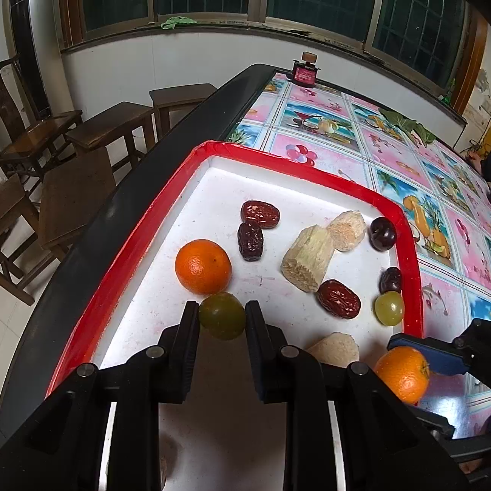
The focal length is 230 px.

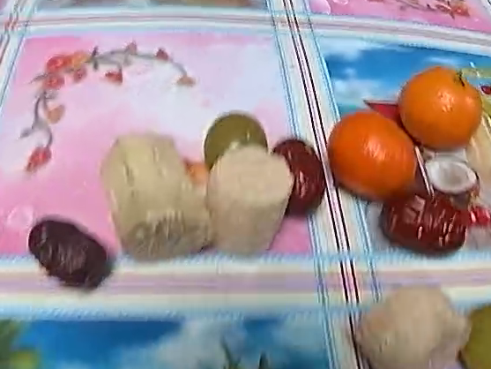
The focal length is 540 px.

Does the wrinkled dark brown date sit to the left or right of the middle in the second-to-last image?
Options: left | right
right
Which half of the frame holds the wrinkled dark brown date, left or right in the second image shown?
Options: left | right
left
